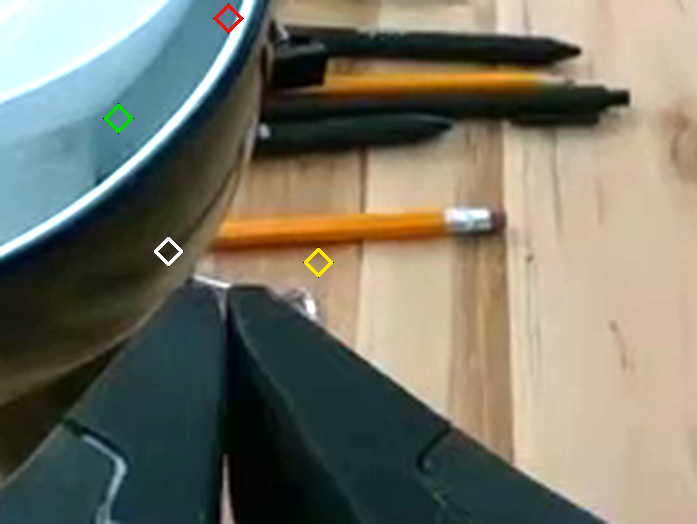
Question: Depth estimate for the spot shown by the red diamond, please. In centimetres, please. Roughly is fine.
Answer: 15 cm

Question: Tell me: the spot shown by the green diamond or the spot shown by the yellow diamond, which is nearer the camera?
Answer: The spot shown by the green diamond

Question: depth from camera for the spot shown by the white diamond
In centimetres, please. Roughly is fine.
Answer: 15 cm

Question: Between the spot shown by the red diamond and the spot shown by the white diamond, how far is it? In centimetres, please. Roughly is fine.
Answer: 3 cm

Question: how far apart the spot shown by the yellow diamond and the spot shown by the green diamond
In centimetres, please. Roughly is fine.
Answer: 18 cm

